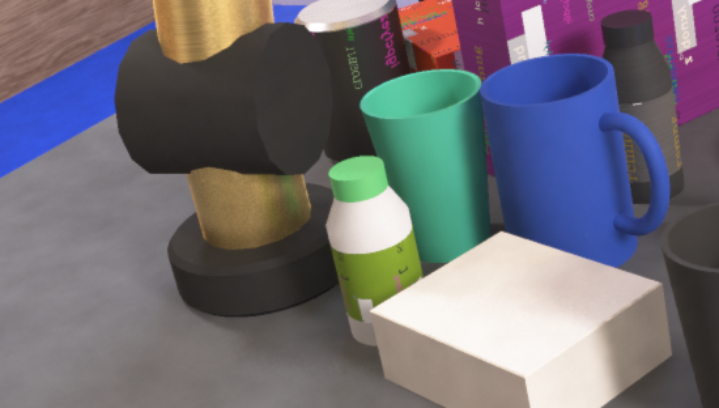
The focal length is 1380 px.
Let me know whether the mug at pixel <569, 157> is farther from the camera than 360 millimetres. -> yes
Relative to the camera, is the spot at pixel <259, 51> farther off than the spot at pixel <492, 374>? -> yes
What's the distance from my viewpoint to the spot at pixel <263, 353>? -> 784 millimetres
What's the distance between the mug at pixel <569, 157> and the spot at pixel <167, 98>? -> 229 millimetres
The spot at pixel <259, 51> and the spot at pixel <620, 239>: distance? -> 230 millimetres
Where along the depth axis is the spot at pixel <634, 256>, counting from the camera? -> 797 millimetres
